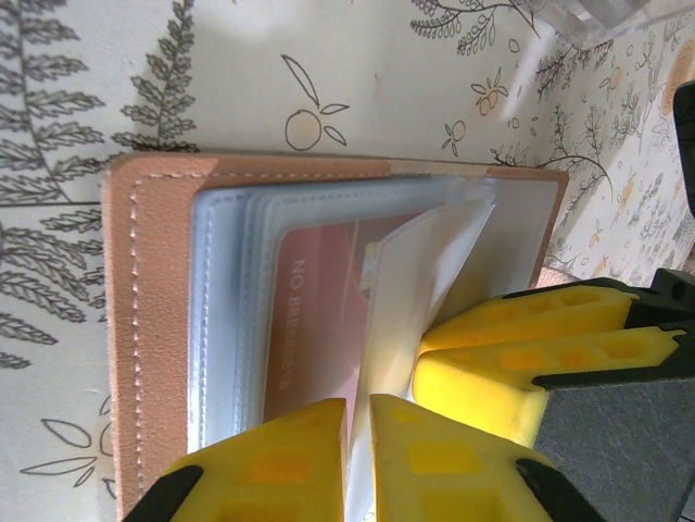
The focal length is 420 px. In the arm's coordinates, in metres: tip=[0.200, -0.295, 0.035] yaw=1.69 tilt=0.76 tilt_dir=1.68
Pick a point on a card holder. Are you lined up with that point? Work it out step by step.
Card holder: at (148, 326)
Where the gripper would land if lowered vertically: (333, 396)
Offset right in the picture ≈ -0.032 m
Offset up in the picture ≈ 0.033 m
Picture right, in the arm's axes = (cos(yaw), sin(yaw)) = (cos(1.69), sin(1.69)) = (-0.119, 0.993)
Picture up, in the arm's axes = (-sin(yaw), cos(yaw)) = (-0.993, -0.119)
Move = offset right × picture right + offset up × picture up = -0.032 × (-0.119, 0.993) + 0.033 × (-0.993, -0.119) = (-0.029, -0.036) m
Target = tip + move = (0.200, -0.295) + (-0.029, -0.036) = (0.171, -0.331) m
Distance to move = √((-0.029)² + (-0.036)²) = 0.046 m
Lined up (within 0.02 m)? 0.046 ≥ 0.02, so no
